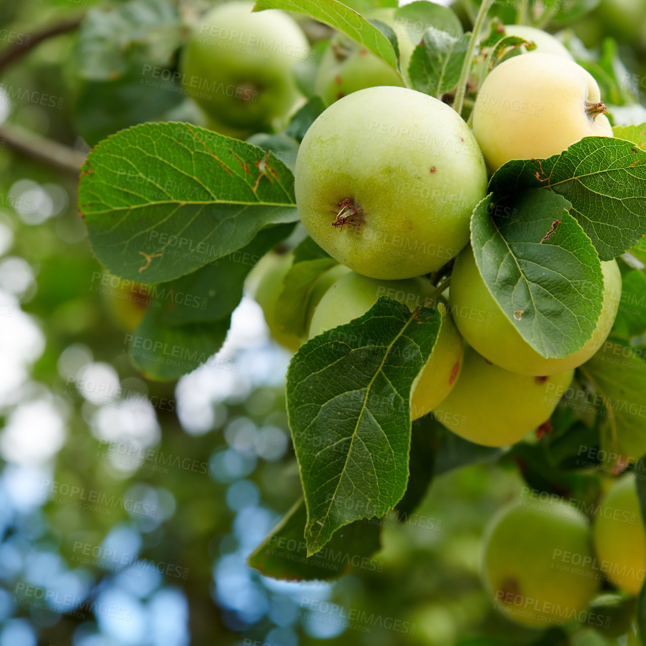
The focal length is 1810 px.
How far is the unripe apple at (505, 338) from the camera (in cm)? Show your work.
Edges: (449, 297), (620, 297)
Physical size ≈ 5.6 cm
Size in pixels = 620 − 449 = 171 px
Distance from the camera = focal length × physical size ÷ size in pixels = 1810 × 5.6 ÷ 171 = 59.3 cm
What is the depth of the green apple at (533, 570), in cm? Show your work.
Edges: (541, 496), (541, 628)
Physical size ≈ 5.7 cm
Size in pixels = 628 − 496 = 132 px
Distance from the camera = focal length × physical size ÷ size in pixels = 1810 × 5.7 ÷ 132 = 78.2 cm
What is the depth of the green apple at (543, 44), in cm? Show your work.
Edges: (508, 24), (573, 60)
Physical size ≈ 2.7 cm
Size in pixels = √((573 − 508)² + (60 − 24)²) = 74 px
Distance from the camera = focal length × physical size ÷ size in pixels = 1810 × 2.7 ÷ 74 = 66.0 cm
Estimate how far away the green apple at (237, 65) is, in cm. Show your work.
Edges: (244, 1), (245, 130)
Physical size ≈ 5.6 cm
Size in pixels = √((245 − 244)² + (130 − 1)²) = 129 px
Distance from the camera = focal length × physical size ÷ size in pixels = 1810 × 5.6 ÷ 129 = 78.6 cm
